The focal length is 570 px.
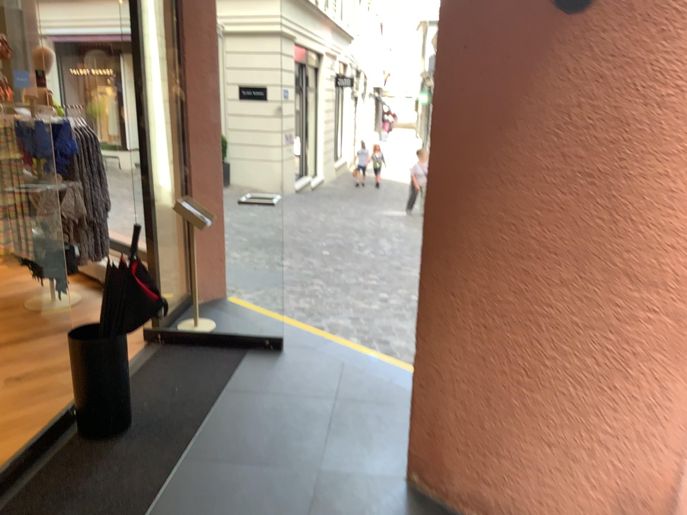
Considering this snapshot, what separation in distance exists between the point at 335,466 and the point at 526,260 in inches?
47.8

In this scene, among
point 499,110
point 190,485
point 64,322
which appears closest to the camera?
point 499,110

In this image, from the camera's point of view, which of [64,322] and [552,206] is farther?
[64,322]

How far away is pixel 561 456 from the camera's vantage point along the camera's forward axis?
190 cm

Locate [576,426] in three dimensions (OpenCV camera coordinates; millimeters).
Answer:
(767, 541, 1842)

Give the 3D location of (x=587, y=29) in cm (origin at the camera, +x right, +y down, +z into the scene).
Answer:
(69, -63, 160)

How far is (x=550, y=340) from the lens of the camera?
6.09 ft

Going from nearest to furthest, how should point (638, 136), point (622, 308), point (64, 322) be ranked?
point (638, 136) < point (622, 308) < point (64, 322)

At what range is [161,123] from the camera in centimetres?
406

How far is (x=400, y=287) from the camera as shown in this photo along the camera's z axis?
490cm

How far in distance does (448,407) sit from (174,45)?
304 centimetres

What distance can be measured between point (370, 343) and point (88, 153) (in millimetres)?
2439

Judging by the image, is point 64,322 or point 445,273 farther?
point 64,322

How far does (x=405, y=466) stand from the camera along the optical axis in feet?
8.02

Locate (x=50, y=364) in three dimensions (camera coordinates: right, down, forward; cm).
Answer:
(-163, 61, 326)

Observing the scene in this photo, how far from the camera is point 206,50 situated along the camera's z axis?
4016 mm

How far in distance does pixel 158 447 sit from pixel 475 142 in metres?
1.84

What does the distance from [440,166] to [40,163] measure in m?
2.99

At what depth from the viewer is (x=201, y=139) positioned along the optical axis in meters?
4.15

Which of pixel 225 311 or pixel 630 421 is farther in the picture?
pixel 225 311

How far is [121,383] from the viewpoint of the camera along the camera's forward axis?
2625 millimetres

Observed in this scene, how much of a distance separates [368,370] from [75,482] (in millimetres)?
1597

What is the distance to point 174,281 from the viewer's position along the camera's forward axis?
165 inches
